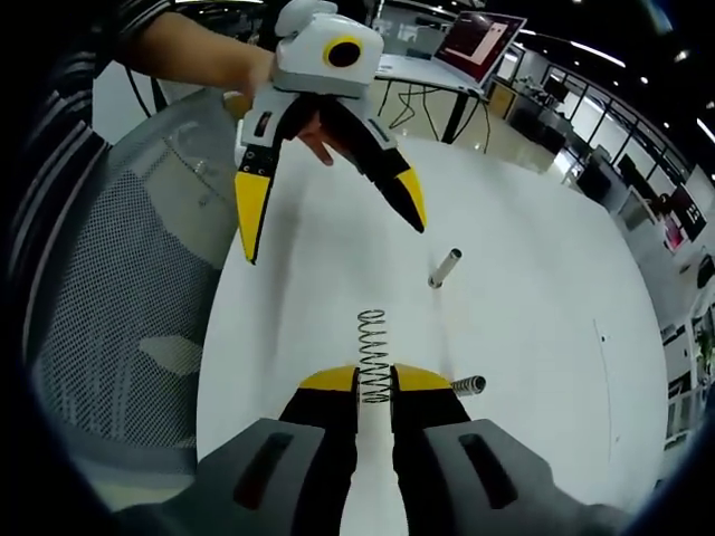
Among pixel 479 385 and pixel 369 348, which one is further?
pixel 369 348

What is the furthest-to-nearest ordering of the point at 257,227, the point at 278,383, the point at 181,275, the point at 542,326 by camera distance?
the point at 542,326 → the point at 181,275 → the point at 278,383 → the point at 257,227

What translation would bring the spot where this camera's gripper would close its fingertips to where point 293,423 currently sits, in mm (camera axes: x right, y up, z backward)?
(-25, 15, 71)

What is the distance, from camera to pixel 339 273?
0.251 metres

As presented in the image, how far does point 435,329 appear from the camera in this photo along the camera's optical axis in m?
0.230

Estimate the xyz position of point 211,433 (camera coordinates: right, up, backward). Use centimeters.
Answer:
(-13.9, -15.1, -13.4)

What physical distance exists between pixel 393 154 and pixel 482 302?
19.7 cm

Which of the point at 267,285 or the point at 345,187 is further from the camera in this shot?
the point at 345,187

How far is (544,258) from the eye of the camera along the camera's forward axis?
327 mm

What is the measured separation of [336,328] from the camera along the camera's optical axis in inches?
8.52

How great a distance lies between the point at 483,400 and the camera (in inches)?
7.51

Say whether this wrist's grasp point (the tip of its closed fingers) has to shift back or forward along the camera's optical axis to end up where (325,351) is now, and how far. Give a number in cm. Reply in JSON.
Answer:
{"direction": "forward", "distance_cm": 7.7}

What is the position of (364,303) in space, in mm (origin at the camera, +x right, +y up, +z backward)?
(-2, -39, -236)

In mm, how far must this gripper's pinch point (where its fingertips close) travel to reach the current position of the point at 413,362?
97

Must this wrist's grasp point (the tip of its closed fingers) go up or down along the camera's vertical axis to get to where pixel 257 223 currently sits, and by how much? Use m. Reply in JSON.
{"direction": "up", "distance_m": 0.084}

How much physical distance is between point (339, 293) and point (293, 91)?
0.189 meters

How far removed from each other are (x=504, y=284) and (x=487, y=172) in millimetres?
302

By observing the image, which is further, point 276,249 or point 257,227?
point 276,249

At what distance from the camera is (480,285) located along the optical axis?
0.891 ft

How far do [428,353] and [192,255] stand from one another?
277 mm

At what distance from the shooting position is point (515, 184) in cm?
45.3

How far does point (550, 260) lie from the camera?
328 millimetres

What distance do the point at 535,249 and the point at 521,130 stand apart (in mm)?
4821

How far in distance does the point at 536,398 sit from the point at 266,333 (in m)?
0.311

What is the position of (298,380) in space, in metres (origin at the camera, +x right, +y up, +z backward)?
(-0.060, -0.101, -0.183)

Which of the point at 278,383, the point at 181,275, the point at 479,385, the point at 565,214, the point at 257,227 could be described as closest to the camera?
the point at 257,227

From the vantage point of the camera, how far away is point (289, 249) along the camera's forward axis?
258mm
